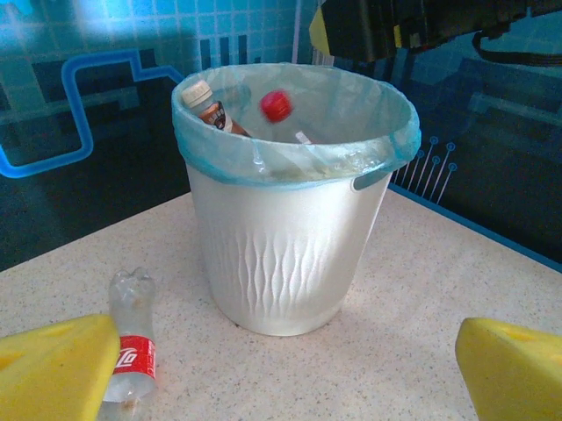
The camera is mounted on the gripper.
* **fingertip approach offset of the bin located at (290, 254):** 232 mm
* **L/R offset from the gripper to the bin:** Right 4 mm
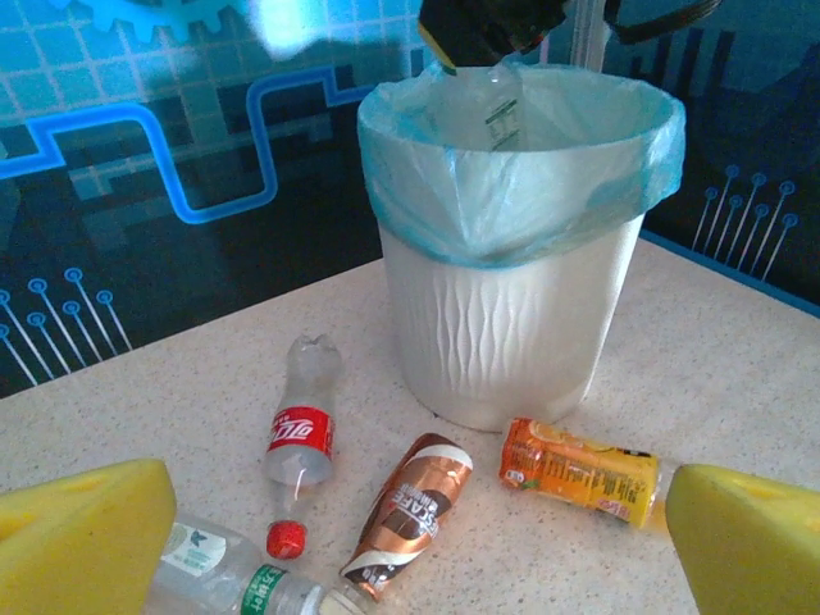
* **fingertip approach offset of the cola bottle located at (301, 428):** 284 mm
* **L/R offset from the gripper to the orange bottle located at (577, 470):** Right 132 mm
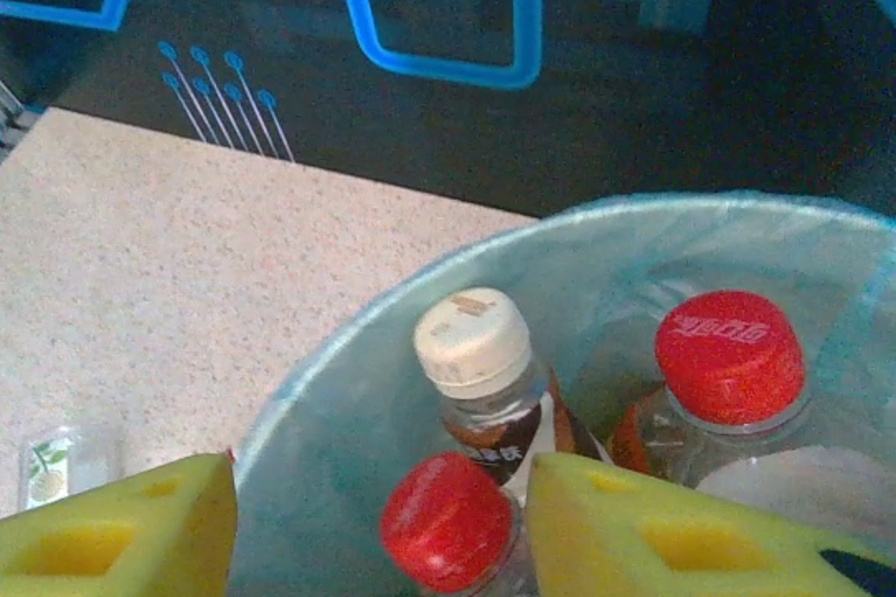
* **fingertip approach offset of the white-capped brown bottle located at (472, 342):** 83 mm
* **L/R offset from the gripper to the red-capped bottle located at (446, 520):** Right 16 mm
